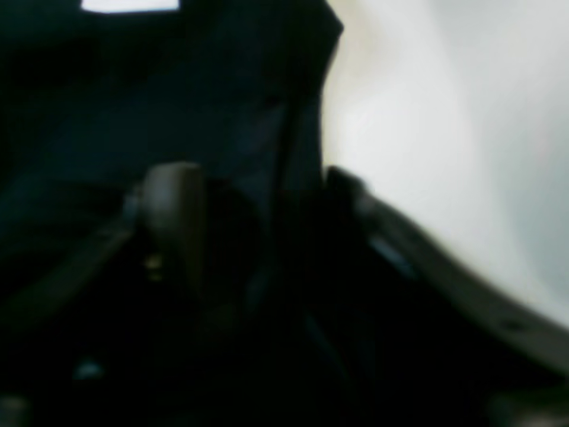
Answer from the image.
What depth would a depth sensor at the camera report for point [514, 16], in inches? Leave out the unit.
5
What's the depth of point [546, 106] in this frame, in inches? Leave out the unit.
5
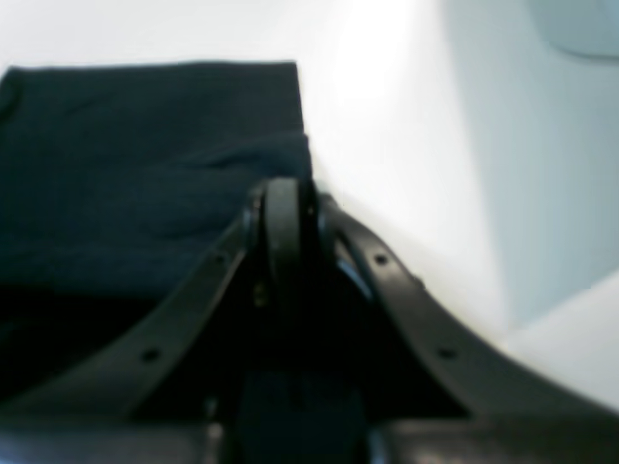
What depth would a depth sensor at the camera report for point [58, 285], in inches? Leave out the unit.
6
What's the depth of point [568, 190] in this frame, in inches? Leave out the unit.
8
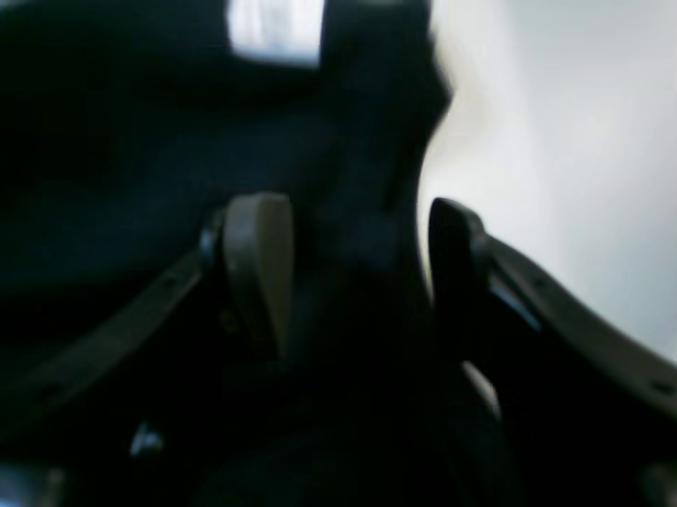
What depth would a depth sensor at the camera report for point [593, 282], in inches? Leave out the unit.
6
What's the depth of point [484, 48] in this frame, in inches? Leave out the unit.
7
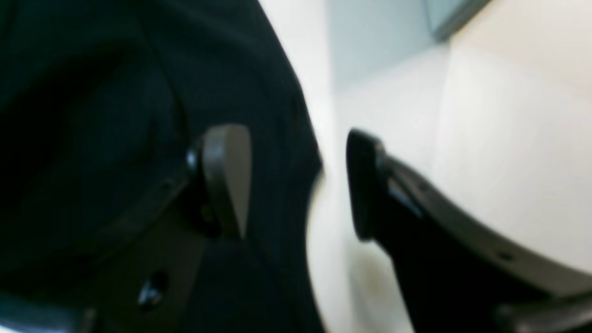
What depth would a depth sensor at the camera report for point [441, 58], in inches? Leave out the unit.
12
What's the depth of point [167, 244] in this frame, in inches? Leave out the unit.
3
